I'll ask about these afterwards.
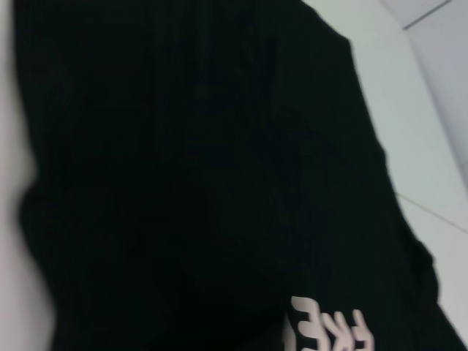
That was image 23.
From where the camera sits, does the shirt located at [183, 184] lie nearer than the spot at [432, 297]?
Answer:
yes
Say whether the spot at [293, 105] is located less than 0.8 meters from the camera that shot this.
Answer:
yes
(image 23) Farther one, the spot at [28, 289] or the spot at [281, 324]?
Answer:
The spot at [281, 324] is more distant.
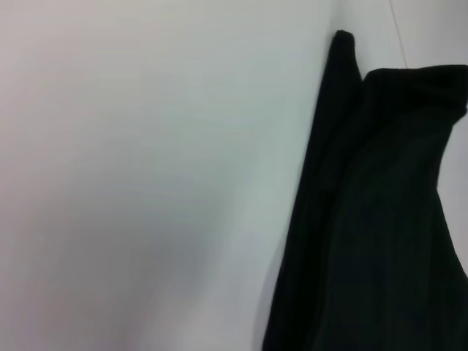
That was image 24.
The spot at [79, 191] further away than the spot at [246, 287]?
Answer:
no
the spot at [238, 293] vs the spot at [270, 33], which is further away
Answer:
I'd go with the spot at [270, 33].
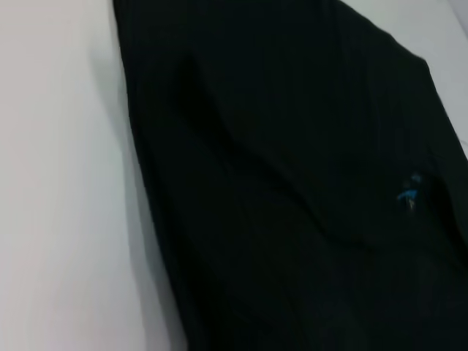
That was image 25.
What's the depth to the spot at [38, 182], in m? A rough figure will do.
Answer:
0.18 meters or so.
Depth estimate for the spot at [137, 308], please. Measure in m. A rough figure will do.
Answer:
0.18 meters from the camera.
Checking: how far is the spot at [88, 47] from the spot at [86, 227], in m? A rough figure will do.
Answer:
Estimated: 0.10 meters.
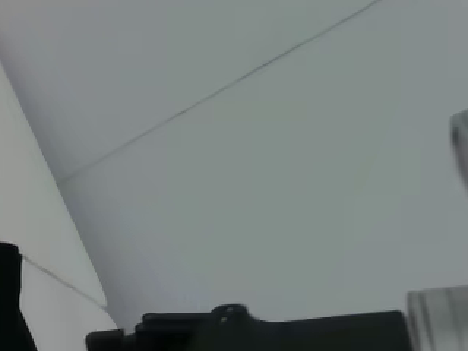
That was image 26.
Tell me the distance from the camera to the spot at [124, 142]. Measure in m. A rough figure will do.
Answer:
0.96 meters.
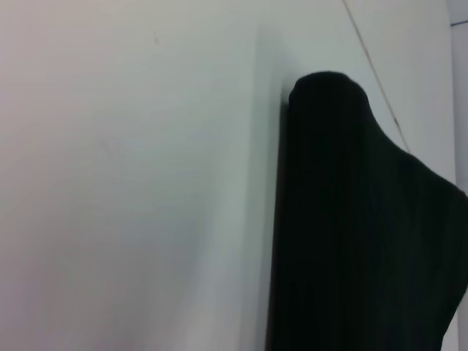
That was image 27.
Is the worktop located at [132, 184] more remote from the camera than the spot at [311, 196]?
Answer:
no
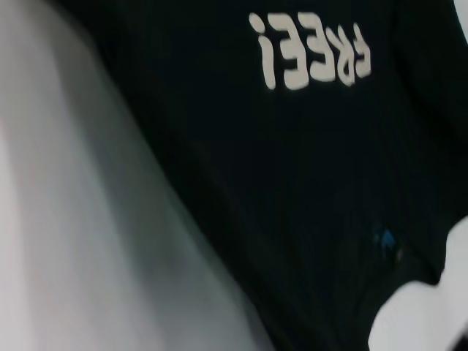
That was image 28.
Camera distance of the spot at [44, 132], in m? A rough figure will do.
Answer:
The depth is 0.18 meters.
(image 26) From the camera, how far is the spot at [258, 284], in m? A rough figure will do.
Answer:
That's 0.89 meters.
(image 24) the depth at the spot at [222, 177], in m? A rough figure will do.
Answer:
Estimated at 0.18 meters.
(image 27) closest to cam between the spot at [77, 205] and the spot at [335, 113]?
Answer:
The spot at [77, 205] is in front.
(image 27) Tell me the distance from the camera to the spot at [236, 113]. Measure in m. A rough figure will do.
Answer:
I'd say 0.20 meters.
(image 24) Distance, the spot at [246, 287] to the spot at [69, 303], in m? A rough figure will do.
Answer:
I get 0.09 meters.
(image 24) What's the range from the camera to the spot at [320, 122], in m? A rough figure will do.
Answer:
0.26 meters or so.
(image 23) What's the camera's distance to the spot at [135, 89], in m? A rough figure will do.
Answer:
The spot at [135, 89] sits about 0.31 meters away.
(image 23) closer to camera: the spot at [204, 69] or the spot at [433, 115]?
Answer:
Going with the spot at [204, 69].
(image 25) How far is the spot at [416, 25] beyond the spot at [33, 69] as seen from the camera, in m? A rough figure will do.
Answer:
0.54 meters, approximately.
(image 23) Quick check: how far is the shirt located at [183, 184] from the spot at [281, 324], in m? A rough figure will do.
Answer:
About 0.12 meters apart.
